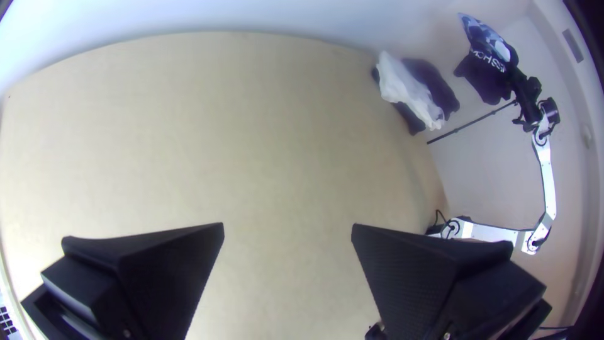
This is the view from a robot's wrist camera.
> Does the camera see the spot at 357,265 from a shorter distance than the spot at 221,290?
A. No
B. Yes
A.
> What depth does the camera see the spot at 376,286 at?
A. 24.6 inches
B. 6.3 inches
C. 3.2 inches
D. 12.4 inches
C.
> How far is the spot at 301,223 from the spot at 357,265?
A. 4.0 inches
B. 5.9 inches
B.
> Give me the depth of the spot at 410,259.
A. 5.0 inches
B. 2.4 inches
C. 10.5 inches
B.
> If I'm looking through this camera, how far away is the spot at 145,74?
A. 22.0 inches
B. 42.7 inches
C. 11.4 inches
C.
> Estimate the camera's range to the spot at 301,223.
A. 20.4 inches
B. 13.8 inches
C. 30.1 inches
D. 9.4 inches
B.
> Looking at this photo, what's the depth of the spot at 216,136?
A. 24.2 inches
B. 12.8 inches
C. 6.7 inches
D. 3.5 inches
B.
